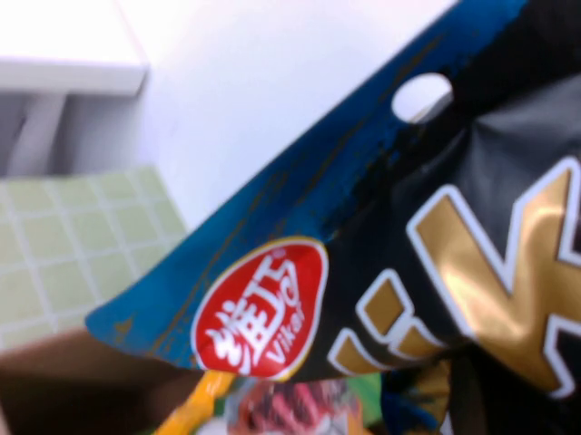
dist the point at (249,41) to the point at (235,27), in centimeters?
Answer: 2.1 cm
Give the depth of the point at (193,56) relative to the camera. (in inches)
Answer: 21.0 in
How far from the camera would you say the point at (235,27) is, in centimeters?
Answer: 48.1 cm
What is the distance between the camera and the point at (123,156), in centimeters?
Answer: 62.3 cm
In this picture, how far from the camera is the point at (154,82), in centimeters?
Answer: 58.8 cm
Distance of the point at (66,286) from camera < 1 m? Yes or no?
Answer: yes
